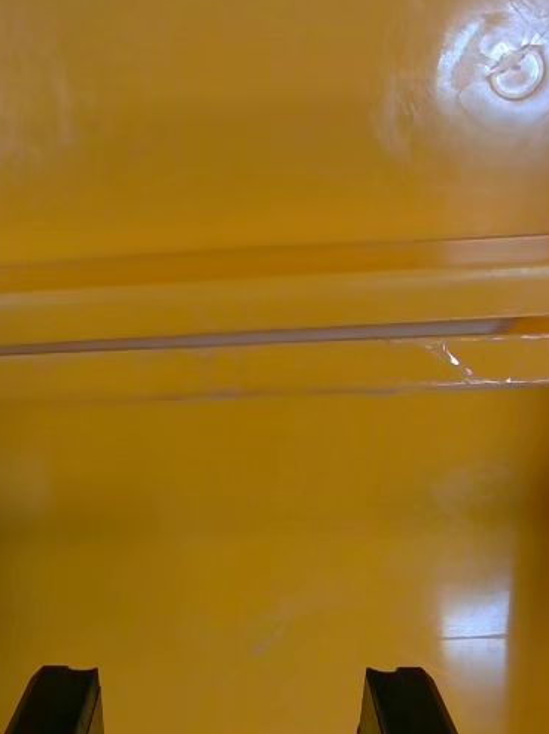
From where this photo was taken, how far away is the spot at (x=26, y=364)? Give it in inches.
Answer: 6.5 inches
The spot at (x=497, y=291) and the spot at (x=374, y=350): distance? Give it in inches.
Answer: 1.5 inches
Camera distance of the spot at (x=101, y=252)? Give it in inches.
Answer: 8.7 inches
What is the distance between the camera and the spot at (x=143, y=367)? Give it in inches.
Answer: 6.6 inches
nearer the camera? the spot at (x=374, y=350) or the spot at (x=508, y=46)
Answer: the spot at (x=374, y=350)
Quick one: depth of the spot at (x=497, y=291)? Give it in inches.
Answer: 6.6 inches
